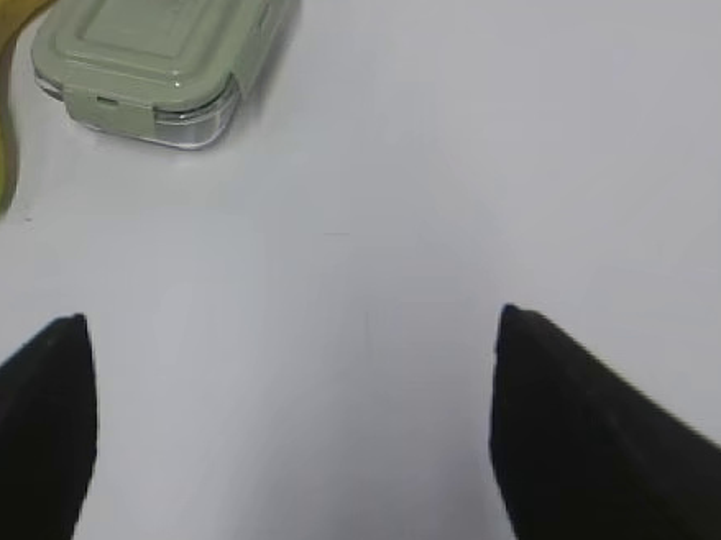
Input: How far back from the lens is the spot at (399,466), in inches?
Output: 13.6 in.
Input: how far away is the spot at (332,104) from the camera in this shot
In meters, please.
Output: 0.437 m.
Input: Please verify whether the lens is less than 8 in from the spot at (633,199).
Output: No.
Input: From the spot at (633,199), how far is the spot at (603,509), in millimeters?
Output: 347 mm.
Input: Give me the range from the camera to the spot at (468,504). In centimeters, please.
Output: 34.1 cm.
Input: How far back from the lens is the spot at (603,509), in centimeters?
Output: 8.9 cm.
